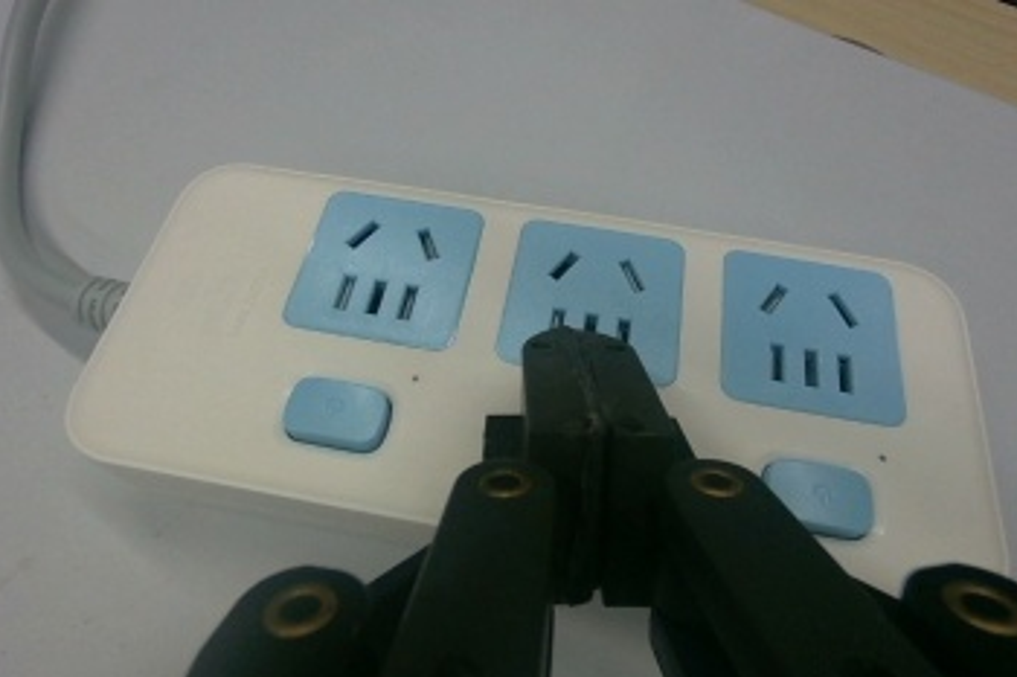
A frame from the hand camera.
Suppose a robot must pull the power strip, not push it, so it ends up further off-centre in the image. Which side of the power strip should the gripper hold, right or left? Left.
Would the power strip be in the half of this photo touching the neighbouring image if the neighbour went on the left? Yes.
